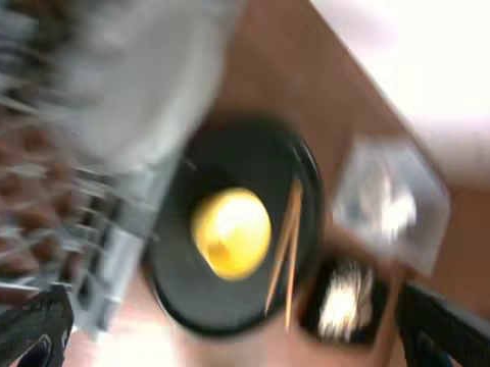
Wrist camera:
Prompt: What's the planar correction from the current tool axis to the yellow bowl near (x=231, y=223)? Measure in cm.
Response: left: 0.7 centimetres; down: 19.8 centimetres

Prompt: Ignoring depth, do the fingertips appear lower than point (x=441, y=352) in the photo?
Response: no

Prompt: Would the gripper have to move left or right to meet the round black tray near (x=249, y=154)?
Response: right

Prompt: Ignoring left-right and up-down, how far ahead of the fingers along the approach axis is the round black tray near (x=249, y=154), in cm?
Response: around 42.2 centimetres

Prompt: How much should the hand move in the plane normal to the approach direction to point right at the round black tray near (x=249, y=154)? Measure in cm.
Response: right: 2.2 centimetres; down: 11.7 centimetres

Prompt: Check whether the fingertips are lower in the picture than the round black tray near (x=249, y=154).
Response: yes

